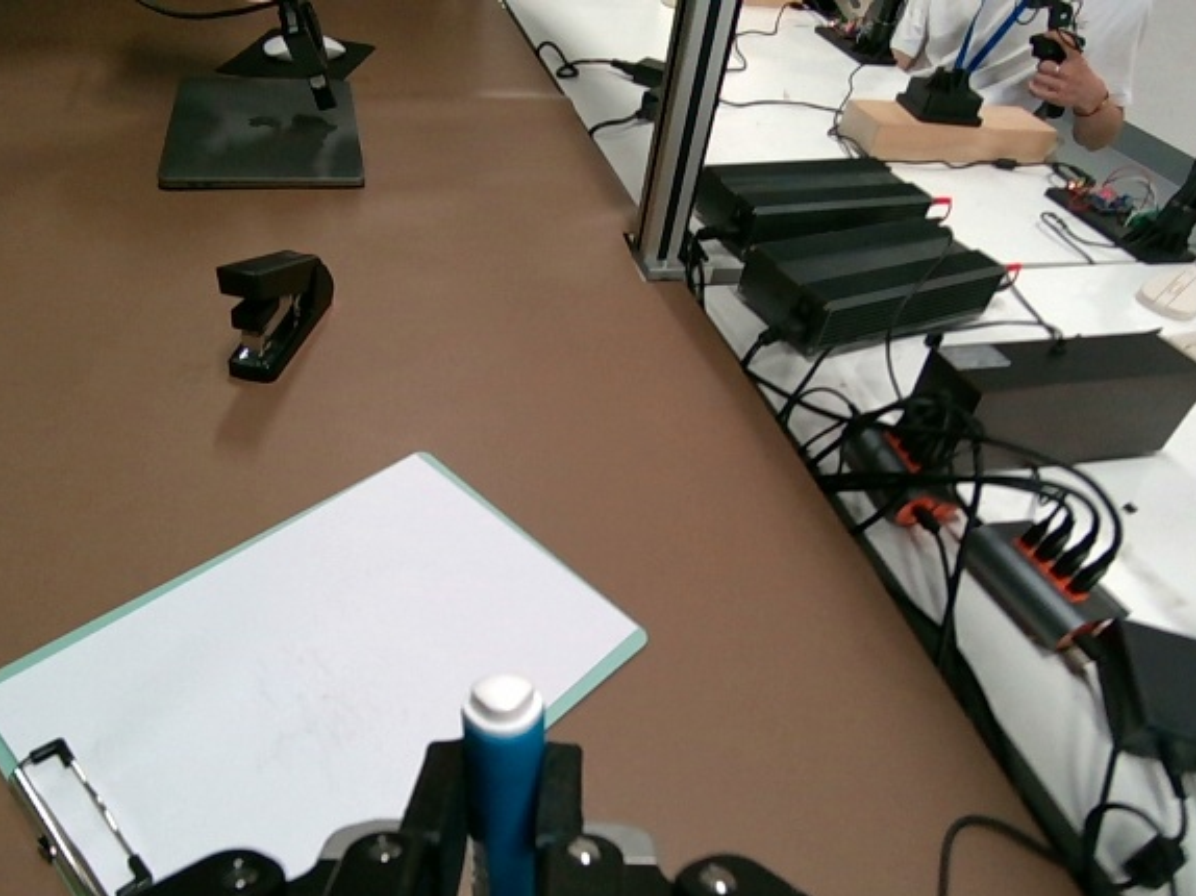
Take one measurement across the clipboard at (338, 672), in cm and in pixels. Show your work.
True size: about 30.9 cm
Edges: (37, 830), (555, 560)
Size in pixels = sqrt((555 - 37)^2 + (830 - 560)^2) = 584 px
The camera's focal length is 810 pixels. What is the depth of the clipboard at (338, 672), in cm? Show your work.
Distance = focal length * true size / size in pixels = 810 * 30.9 / 584 = 42.9 cm
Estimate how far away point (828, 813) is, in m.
0.427
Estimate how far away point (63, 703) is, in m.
0.419
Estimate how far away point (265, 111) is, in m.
0.982
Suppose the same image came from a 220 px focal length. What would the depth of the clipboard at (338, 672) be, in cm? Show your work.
Distance = focal length * true size / size in pixels = 220 * 30.9 / 584 = 11.6 cm
